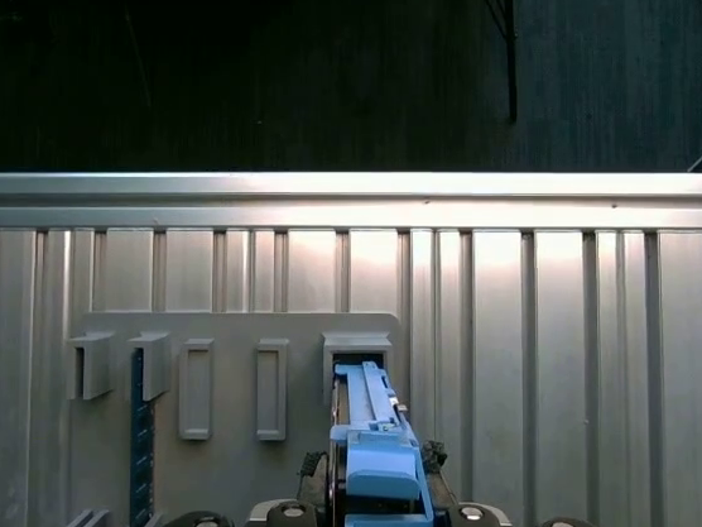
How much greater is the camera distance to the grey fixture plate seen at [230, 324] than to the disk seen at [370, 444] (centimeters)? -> 17 centimeters more distance.
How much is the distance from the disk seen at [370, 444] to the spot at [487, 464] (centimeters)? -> About 21 centimeters, straight-line.
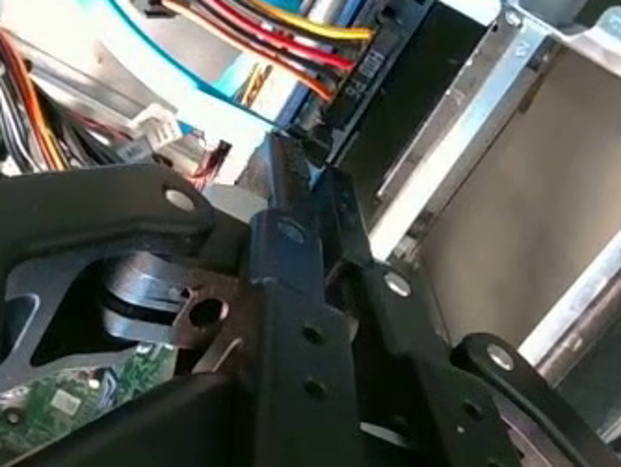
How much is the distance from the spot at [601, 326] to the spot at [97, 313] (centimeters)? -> About 11 centimeters, straight-line.
